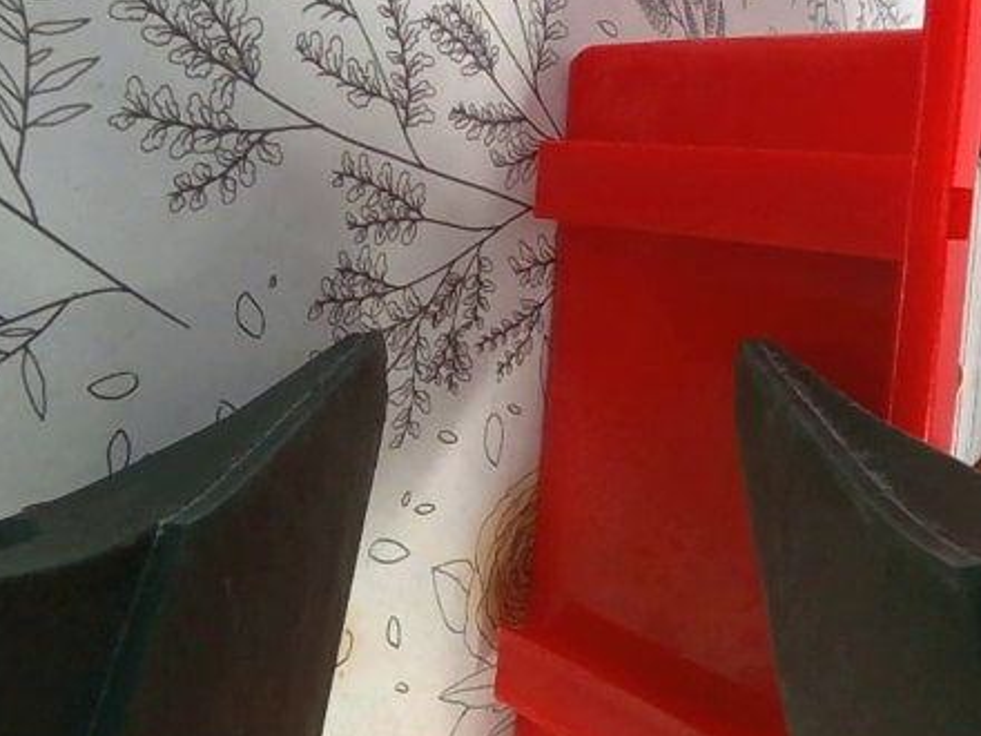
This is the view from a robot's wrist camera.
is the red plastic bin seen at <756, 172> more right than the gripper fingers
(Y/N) Y
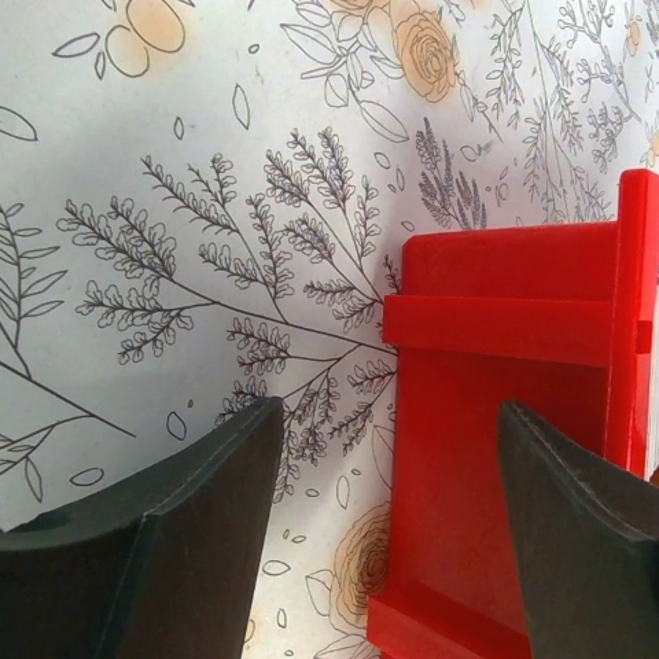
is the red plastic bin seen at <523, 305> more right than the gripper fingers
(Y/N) Y
